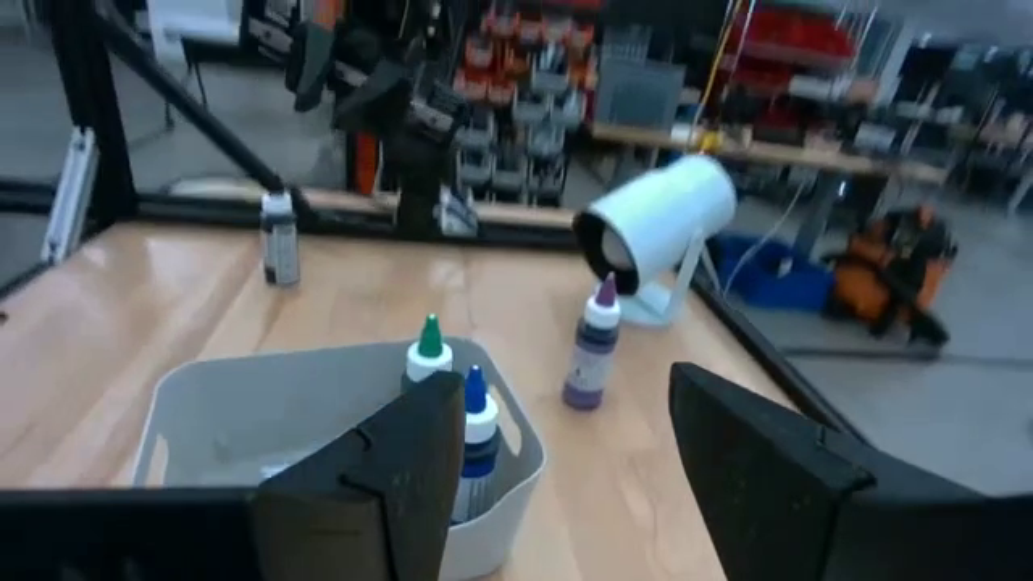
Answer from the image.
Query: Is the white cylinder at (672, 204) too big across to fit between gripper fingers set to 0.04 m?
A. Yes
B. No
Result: A
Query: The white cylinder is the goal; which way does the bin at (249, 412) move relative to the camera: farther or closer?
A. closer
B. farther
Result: B
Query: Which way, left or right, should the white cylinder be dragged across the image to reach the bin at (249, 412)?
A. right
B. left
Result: B
